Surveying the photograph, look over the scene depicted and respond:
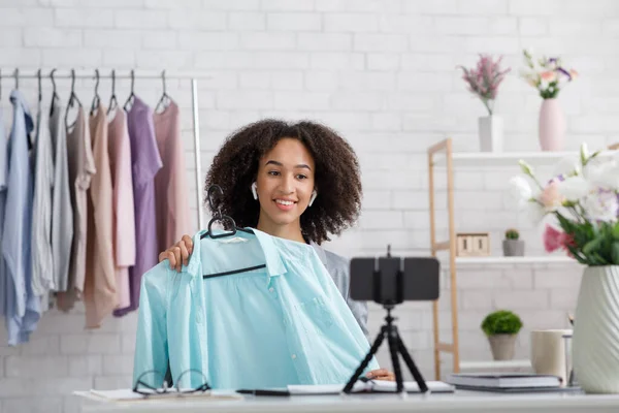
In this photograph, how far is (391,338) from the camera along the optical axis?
1752 mm

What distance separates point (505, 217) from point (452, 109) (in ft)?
1.88

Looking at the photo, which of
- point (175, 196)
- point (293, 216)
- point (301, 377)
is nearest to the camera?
point (301, 377)

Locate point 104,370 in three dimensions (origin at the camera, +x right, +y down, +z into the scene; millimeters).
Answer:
(-916, 731, 4496)

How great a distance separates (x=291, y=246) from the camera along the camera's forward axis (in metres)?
2.52

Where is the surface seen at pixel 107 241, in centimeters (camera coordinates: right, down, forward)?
(-83, 14, 411)

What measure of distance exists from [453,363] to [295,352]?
2238 mm

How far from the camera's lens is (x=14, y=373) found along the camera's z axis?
4.45m

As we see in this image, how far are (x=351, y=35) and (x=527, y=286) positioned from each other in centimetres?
147

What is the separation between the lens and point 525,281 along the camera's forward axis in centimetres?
482

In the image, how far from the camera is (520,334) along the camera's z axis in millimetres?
4727

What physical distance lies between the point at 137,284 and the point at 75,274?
10.0 inches

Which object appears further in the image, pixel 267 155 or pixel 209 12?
pixel 209 12

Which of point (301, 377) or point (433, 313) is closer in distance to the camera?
point (301, 377)

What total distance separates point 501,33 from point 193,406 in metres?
3.68

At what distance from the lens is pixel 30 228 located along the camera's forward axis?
13.5ft

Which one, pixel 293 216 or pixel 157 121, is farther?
pixel 157 121

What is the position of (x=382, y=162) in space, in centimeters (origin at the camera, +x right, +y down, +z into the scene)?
(34, -21, 476)

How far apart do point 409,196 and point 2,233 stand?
1.85 m

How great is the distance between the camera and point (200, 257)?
8.26 ft

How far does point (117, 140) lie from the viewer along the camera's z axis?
13.8 feet

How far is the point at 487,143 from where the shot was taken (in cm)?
452

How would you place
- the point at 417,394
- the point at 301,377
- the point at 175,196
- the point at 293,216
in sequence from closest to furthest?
the point at 417,394 < the point at 301,377 < the point at 293,216 < the point at 175,196
